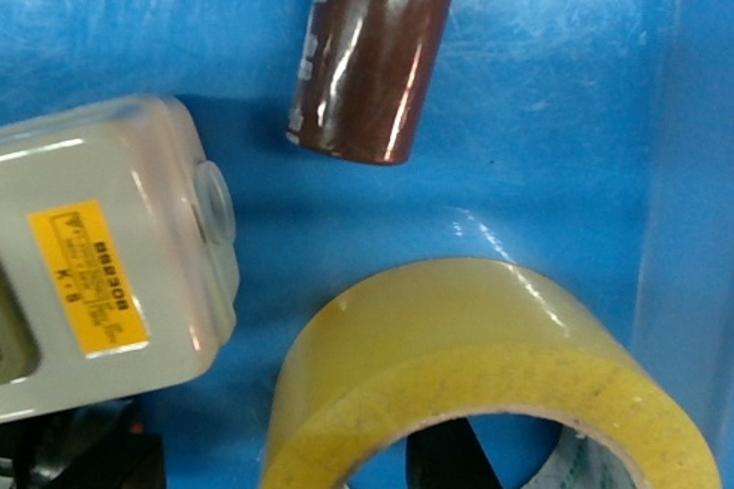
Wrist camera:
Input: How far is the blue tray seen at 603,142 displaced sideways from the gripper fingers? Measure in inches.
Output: 3.3 right
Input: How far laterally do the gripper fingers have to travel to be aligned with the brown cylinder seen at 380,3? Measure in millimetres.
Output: 23 right
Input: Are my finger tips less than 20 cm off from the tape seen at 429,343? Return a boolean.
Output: True
